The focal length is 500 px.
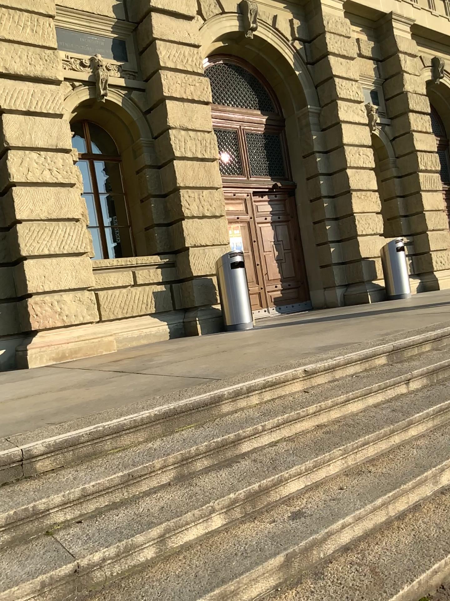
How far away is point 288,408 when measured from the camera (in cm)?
288

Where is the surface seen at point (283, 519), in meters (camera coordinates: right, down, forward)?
(0.25, 0.92, 2.05)

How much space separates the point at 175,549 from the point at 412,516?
1.05 meters

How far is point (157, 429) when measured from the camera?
2.55 meters

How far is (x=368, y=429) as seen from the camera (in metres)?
2.67

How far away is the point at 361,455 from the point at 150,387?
51.4 inches

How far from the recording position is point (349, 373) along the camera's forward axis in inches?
135

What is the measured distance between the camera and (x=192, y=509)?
201 cm

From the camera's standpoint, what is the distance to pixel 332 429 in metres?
2.68

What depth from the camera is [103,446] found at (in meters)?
2.37

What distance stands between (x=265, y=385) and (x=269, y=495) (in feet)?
3.09

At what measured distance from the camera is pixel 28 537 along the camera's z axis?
185 centimetres

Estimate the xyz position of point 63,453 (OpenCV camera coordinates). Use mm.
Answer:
(-743, 735, 2303)

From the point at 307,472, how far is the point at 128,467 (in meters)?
0.83

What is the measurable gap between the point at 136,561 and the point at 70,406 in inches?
44.2

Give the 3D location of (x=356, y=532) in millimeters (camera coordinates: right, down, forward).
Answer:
(552, 994, 2074)

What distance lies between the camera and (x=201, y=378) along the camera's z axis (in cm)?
323
